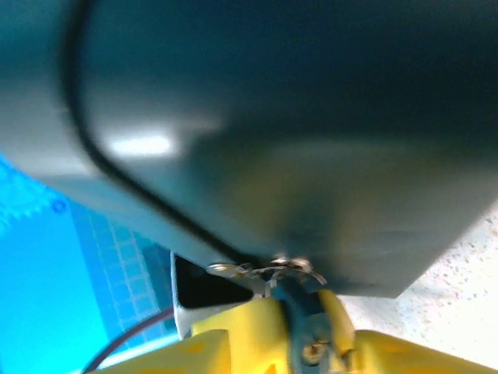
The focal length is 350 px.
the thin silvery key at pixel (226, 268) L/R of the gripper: left
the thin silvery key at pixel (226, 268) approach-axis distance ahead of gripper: 2.7 centimeters
